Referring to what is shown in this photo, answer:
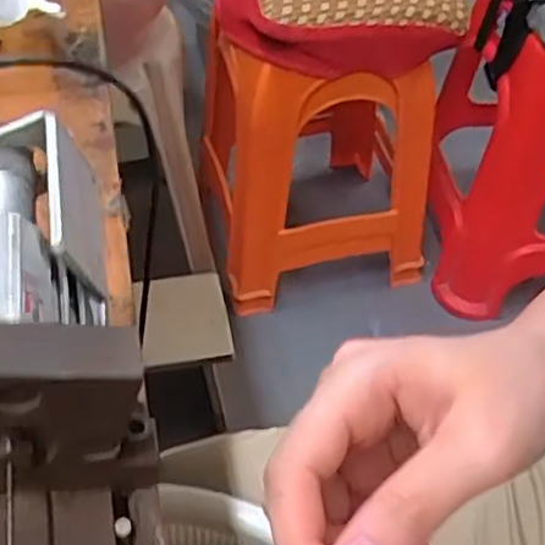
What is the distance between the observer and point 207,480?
520 millimetres

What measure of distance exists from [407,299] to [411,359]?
118.0cm

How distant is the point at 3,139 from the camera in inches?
12.32

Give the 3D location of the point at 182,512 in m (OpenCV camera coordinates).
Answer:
(-0.057, 0.153, 0.476)

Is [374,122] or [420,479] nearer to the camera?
[420,479]

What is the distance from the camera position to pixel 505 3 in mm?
1104

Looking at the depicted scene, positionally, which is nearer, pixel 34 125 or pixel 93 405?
pixel 93 405

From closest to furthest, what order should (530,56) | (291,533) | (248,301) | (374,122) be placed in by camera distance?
1. (291,533)
2. (530,56)
3. (248,301)
4. (374,122)

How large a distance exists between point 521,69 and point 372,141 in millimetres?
468

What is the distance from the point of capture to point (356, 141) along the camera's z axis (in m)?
1.501

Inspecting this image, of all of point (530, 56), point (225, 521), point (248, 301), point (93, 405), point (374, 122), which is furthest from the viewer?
point (374, 122)

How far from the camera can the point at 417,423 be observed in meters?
0.228

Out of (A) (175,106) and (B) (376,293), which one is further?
(B) (376,293)

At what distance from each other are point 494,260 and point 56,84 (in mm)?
914

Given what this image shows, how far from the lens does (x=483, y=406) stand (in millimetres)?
218

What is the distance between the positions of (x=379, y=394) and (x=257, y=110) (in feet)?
2.797

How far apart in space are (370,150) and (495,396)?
133.4 cm

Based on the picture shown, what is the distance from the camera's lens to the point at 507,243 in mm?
1196

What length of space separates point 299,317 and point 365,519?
1109 millimetres

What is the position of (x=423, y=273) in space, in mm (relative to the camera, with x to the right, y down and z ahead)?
(270, 2, 1347)

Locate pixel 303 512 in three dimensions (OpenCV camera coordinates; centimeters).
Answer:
(0.9, 6.6, 20.6)

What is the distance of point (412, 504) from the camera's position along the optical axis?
0.666ft

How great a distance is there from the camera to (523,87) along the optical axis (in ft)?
3.435
